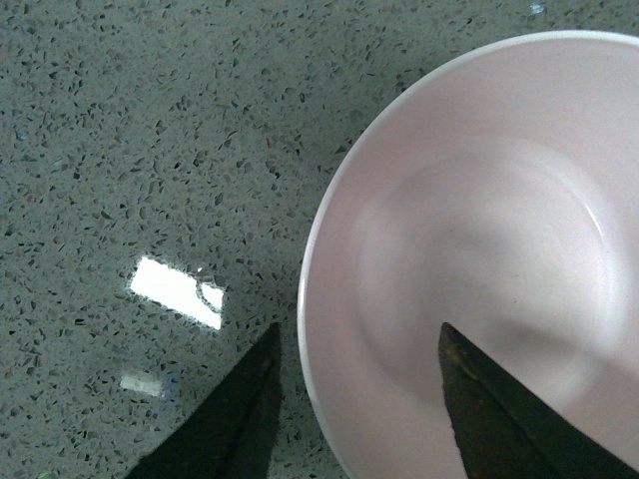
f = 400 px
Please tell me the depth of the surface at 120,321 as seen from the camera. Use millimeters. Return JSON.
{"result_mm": 123}
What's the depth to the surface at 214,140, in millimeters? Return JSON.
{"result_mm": 124}
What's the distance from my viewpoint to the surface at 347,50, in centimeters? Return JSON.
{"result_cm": 12.4}
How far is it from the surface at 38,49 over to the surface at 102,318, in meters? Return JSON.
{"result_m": 0.087}
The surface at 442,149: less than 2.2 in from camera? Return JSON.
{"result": false}
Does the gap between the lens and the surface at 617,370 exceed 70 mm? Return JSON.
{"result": true}
